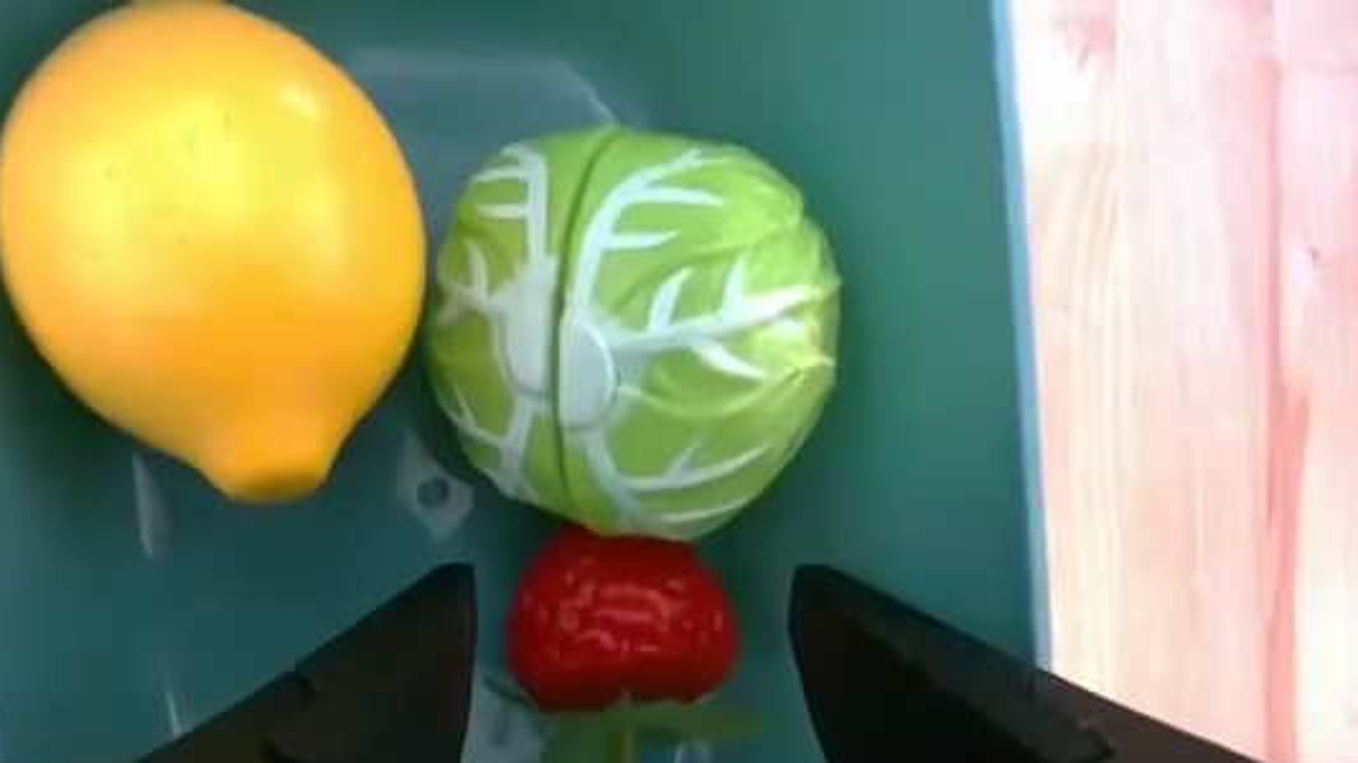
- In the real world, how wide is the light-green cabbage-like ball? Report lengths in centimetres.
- 4.8 cm
